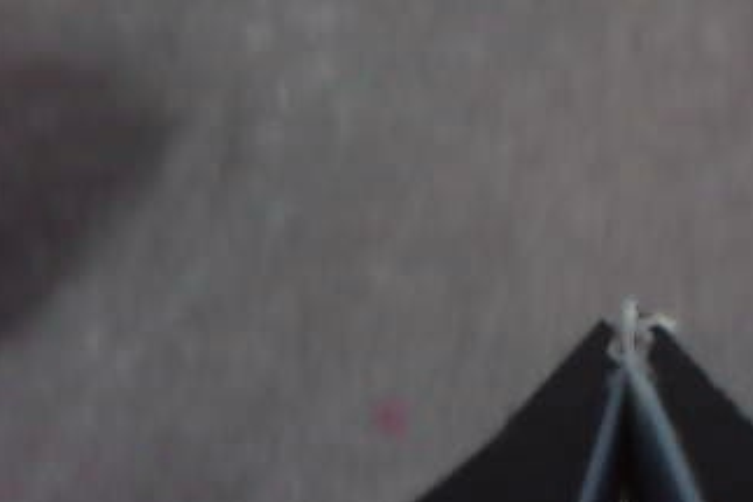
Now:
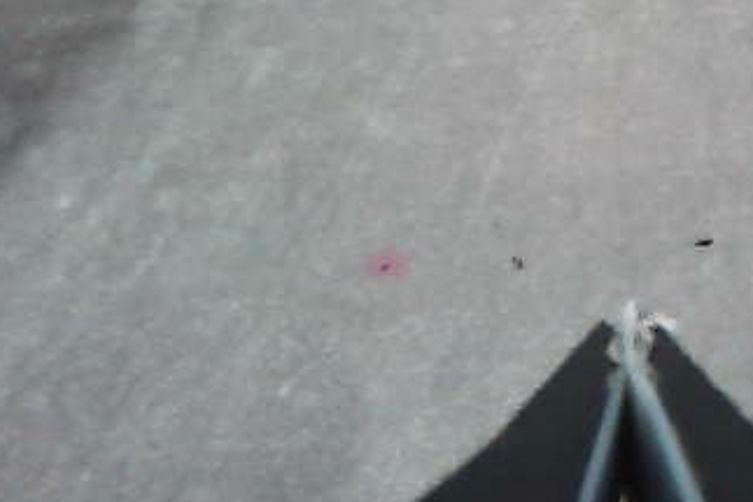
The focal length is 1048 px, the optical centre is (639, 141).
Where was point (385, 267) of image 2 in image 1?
[388, 417]
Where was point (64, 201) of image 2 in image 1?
[95, 341]
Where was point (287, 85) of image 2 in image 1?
[303, 232]
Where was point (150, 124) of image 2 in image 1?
[175, 267]
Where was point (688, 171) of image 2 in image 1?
hidden
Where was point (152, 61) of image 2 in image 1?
[178, 203]
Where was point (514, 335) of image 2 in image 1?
hidden
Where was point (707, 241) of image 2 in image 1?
hidden
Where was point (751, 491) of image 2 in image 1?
on the gripper
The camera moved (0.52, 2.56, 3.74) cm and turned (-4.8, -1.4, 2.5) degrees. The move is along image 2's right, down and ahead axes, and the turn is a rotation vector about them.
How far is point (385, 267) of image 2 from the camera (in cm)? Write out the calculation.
In image 1: (388, 417)
Lens distortion: small
Without the rotation = (388, 417) rotated by (4.8, 1.4, -2.5) degrees = (429, 334)
Parallax in y = 334 - 267 = 67 px
Pixels from centre = 334 - 141 = 193 px
Depth = (focal length × move down - pixels from centre × move ahead) / parallax = (1048 × 2.56 - 193 × 3.74) / 67 = (2682.88 - 721.82) / 67 = 1961.06 / 67 = 29.3 cm
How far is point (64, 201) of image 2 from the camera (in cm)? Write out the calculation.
In image 1: (95, 341)
Lens distortion: small
Without the rotation = (95, 341) rotated by (4.8, 1.4, -2.5) degrees = (141, 272)
Parallax in x = 141 - 64 = 77 px
Pixels from centre = 141 - 639 = -498 px
Depth = (focal length × move right - pixels from centre × move ahead) / parallax = (1048 × 0.52 - (-498) × 3.74) / 77 = (544.96 - (-1862.52)) / 77 = 2407.48 / 77 = 31.3 cm
